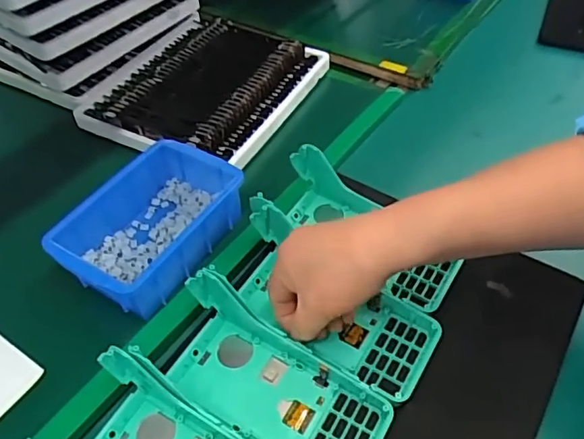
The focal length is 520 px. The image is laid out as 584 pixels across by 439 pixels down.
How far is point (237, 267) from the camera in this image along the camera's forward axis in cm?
44.8

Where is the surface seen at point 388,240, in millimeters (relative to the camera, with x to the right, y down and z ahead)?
(60, 13, 326)

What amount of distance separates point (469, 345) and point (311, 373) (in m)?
0.13

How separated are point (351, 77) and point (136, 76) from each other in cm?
25.5

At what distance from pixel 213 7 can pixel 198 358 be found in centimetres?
53.1

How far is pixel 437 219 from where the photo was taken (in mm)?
322

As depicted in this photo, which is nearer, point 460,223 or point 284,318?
point 460,223

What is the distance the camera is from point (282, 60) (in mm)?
594

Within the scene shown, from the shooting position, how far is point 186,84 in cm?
57.5

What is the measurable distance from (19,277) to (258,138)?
25.6cm

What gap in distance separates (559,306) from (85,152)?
1.615 ft

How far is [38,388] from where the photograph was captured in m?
0.38

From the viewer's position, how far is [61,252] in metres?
0.39

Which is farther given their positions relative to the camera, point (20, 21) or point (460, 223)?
point (20, 21)

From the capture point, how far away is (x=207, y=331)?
15.90 inches

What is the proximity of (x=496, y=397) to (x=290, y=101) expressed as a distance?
34.9cm

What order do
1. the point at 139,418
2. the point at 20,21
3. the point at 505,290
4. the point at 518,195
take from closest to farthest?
1. the point at 518,195
2. the point at 139,418
3. the point at 505,290
4. the point at 20,21

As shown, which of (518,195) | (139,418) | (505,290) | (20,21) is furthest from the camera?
(20,21)

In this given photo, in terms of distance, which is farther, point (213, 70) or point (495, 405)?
point (213, 70)

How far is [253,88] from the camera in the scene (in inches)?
21.94

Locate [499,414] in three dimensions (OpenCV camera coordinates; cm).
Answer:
(15.5, 14.5, 38.8)

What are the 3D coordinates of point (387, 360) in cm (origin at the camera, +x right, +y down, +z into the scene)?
(7.2, 10.6, 39.0)

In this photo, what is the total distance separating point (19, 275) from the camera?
0.46m
